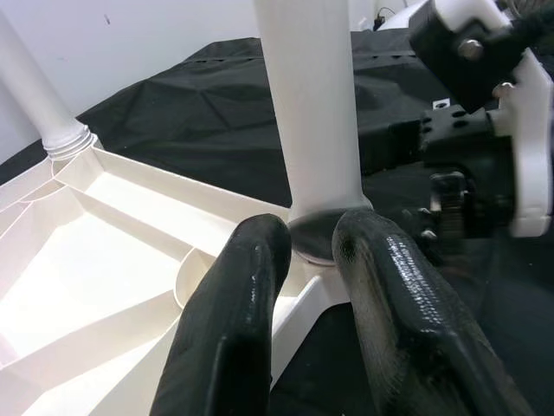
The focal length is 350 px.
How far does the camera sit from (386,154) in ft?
0.61

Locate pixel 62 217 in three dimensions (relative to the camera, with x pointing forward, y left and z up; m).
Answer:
(0.309, 0.191, -0.009)

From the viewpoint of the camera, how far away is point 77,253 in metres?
0.28

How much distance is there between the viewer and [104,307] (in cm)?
23.2

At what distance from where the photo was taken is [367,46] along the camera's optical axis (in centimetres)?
48.2

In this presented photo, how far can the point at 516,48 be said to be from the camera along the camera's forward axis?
0.387ft

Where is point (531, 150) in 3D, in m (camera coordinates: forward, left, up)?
(0.135, -0.096, 0.022)

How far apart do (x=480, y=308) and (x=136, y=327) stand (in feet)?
0.61

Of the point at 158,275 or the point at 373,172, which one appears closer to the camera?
the point at 373,172

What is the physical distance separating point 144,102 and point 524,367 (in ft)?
1.58

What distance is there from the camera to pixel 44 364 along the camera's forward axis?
186 mm

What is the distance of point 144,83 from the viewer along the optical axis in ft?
1.69

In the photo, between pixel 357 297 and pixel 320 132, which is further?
pixel 320 132

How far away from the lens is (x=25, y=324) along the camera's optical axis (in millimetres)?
235

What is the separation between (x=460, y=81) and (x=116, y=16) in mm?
532

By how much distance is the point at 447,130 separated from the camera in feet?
0.51

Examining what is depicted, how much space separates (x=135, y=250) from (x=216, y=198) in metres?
0.07

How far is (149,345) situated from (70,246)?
0.459 ft

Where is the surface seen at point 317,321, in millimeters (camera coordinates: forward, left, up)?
(199, -21, -64)

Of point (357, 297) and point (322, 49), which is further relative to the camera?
point (322, 49)

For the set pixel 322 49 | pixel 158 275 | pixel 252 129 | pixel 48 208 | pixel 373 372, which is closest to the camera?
pixel 373 372

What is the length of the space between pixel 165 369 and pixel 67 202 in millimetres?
304

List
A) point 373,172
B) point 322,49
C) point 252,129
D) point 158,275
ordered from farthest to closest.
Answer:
point 252,129
point 158,275
point 373,172
point 322,49
